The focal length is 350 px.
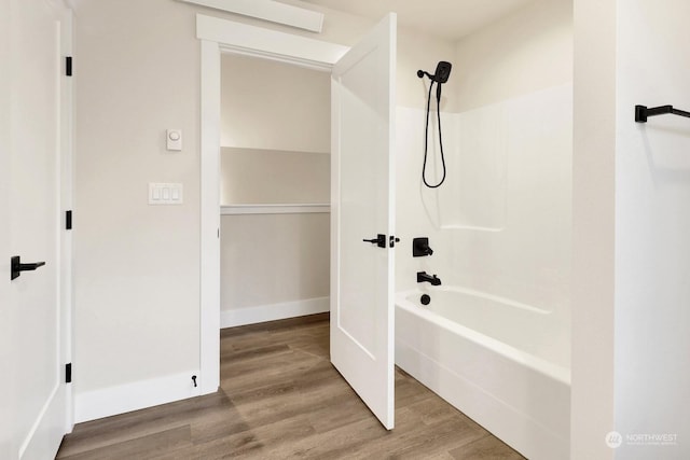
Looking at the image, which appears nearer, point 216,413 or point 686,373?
point 686,373

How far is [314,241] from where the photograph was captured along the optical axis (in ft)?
11.9

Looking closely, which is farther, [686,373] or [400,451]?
[400,451]

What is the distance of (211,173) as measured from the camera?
6.59 feet

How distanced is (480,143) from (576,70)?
1.61m

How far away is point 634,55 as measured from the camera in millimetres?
1002

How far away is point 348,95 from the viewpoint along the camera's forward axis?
2.11 meters

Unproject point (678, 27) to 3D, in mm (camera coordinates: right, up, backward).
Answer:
(1069, 649, -1122)

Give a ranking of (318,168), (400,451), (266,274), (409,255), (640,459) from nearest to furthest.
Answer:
(640,459) < (400,451) < (409,255) < (266,274) < (318,168)

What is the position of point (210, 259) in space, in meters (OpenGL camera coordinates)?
(-0.77, -0.17, -2.02)

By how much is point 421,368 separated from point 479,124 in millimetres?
1807

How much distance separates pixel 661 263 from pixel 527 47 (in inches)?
70.7

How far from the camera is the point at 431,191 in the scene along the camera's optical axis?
2734mm

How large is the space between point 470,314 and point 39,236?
2.55 metres

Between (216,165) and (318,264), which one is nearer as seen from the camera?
(216,165)

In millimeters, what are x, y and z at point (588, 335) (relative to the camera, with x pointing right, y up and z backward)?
(722, -314, -1041)

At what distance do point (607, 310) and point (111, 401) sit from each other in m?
2.25

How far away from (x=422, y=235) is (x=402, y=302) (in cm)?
57

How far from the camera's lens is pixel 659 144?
1078 mm

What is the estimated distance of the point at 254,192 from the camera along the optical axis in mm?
3693

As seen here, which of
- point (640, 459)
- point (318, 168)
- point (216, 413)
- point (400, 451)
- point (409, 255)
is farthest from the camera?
point (318, 168)

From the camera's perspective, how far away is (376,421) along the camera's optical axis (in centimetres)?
178

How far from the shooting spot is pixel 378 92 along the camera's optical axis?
1733 millimetres
